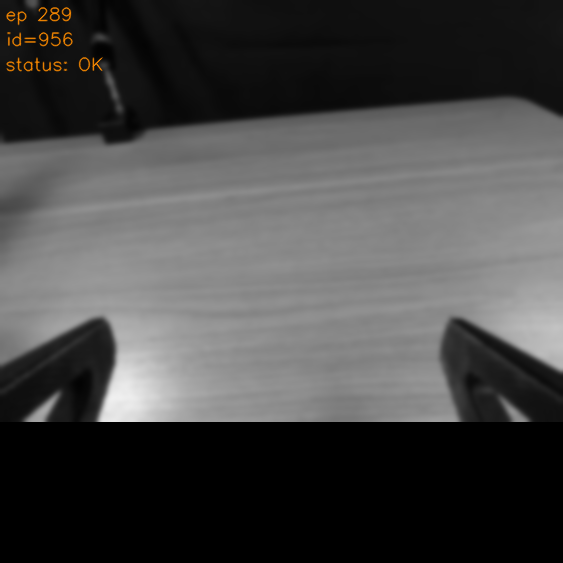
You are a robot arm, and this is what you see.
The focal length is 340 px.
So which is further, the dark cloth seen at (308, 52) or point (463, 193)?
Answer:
dark cloth seen at (308, 52)
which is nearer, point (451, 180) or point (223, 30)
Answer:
point (451, 180)
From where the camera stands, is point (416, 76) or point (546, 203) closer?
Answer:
point (546, 203)
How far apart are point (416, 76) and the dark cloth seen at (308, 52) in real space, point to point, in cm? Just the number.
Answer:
21.7
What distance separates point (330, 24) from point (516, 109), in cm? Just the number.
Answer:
34.5
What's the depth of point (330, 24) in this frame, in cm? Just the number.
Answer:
60.9
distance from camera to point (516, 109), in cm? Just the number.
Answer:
55.4
